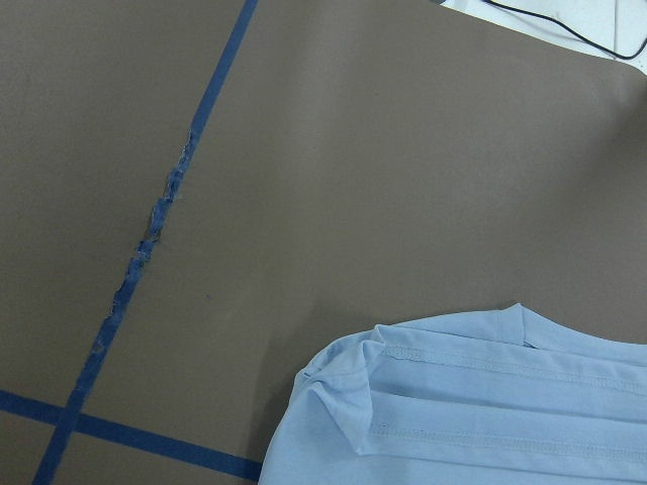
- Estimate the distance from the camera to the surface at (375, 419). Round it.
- 11 inches
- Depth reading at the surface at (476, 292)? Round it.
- 13 inches
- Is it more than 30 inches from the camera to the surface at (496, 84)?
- no
